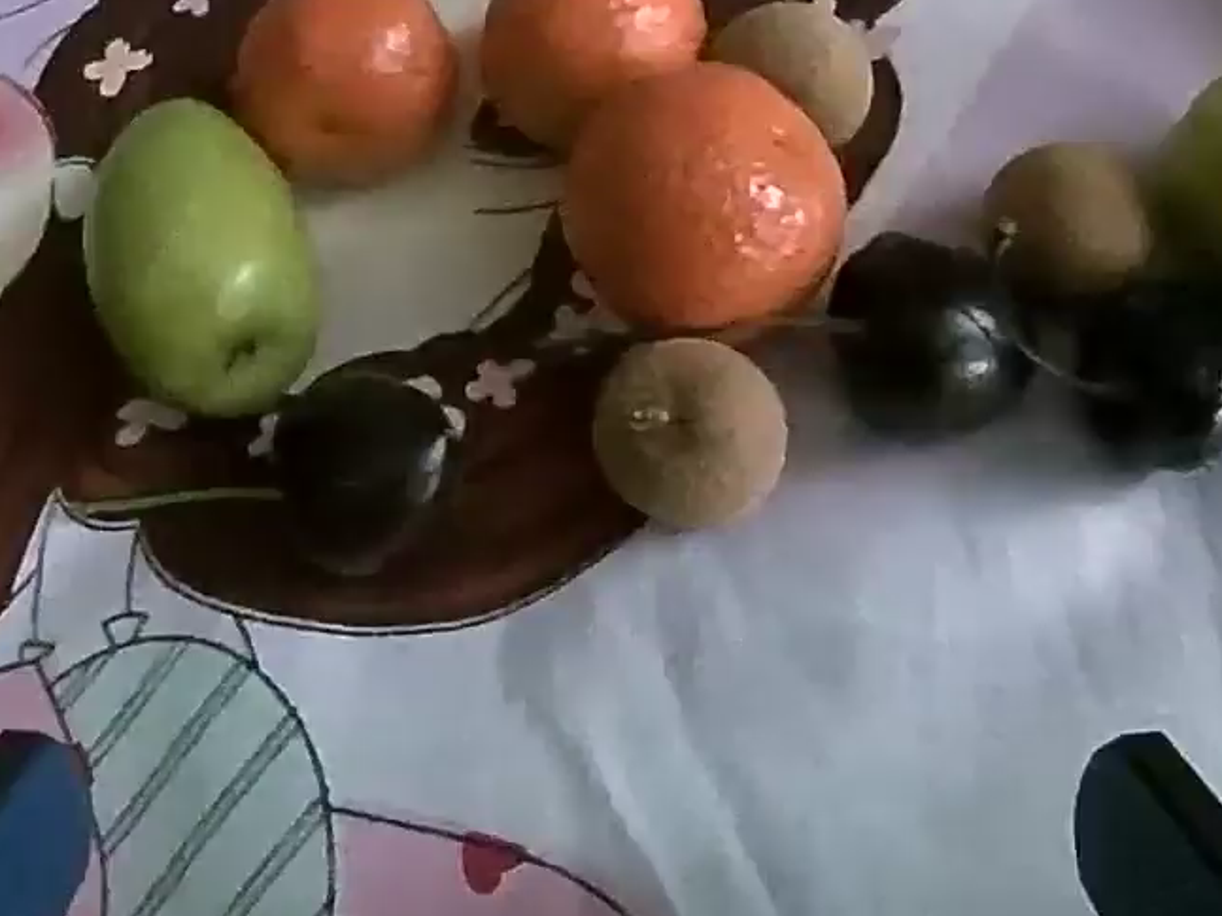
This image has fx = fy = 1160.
If a laser pointer held at the green fruit located at (189, 242) put its dot on the small brown fruit located at (694, 437), in which direction across the image was it shining, right or left?
right
Which side of the frame, right or left, would you cut away to lose the small brown fruit located at (694, 437) while keeping the green fruit located at (189, 242)?
right
Trimming the picture strip by strip from its bottom, does the green fruit located at (189, 242) survive longer than the small brown fruit located at (694, 437)?
yes
